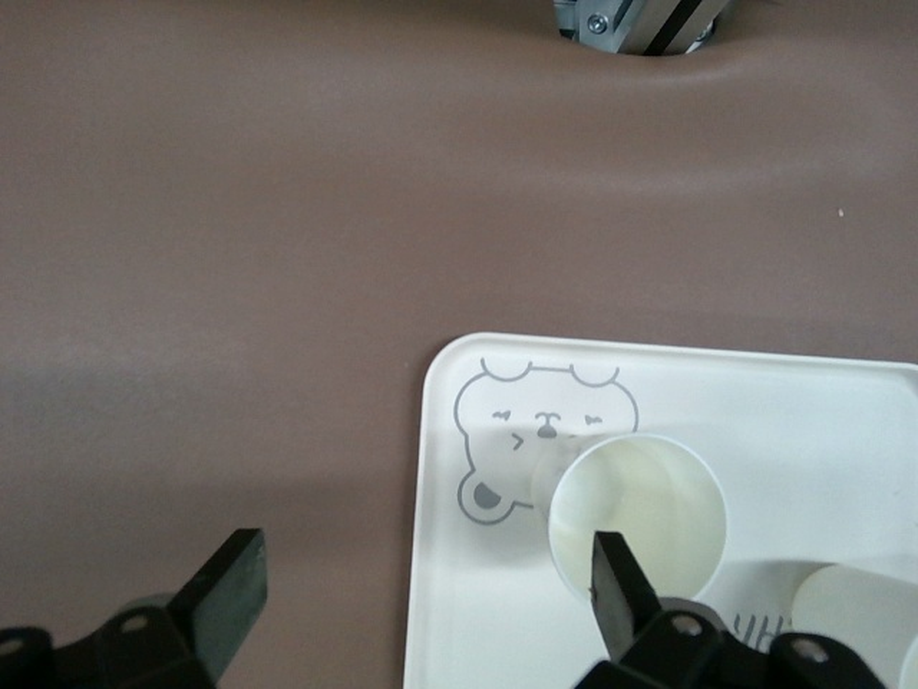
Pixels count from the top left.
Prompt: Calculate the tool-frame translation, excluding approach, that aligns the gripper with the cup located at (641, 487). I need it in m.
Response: You'd move 0.108 m right and 0.025 m down.

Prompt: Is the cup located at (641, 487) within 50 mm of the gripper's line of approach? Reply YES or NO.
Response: NO

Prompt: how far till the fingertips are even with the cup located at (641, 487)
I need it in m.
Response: About 0.138 m, forward only.

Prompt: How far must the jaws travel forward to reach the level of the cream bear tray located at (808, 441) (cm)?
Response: Still 15.6 cm.

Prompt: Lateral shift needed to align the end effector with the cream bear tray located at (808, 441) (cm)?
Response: Estimate: 21.0 cm right.

